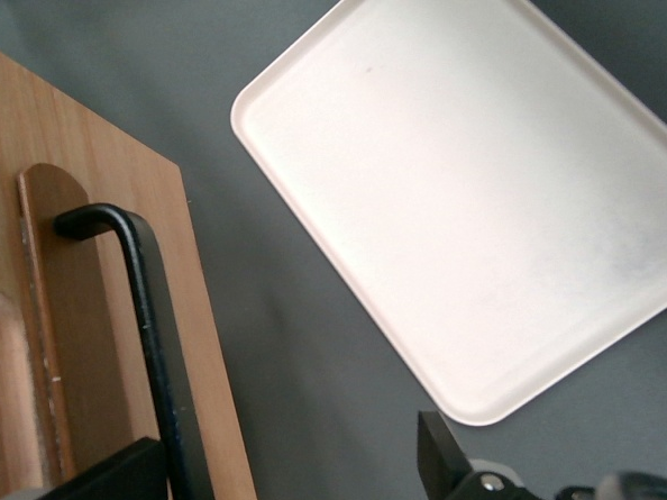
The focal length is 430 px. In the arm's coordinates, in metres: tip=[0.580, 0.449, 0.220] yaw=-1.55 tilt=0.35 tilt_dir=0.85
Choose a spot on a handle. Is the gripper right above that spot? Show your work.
Handle: pixel (156, 348)
Going straight down, the gripper lands at: (375, 357)
Gap right in the image: about -0.054 m
Gap up in the image: about 0.024 m
Image right, in the arm's axes = (cos(yaw), sin(yaw)) = (cos(-1.55), sin(-1.55)) = (0.021, -1.000)
Image up, in the arm's axes = (-sin(yaw), cos(yaw)) = (1.000, 0.021)
Move = gap right * image right + gap up * image up = -0.054 * (0.021, -1.000) + 0.024 * (1.000, 0.021) = (0.023, 0.055) m
New position = tip + move = (0.580, 0.449) + (0.023, 0.055) = (0.603, 0.504) m
Length of the move = sqrt(0.023^2 + 0.055^2) = 0.060 m
Lined up (within 0.02 m)? 0.060 >= 0.02, so no
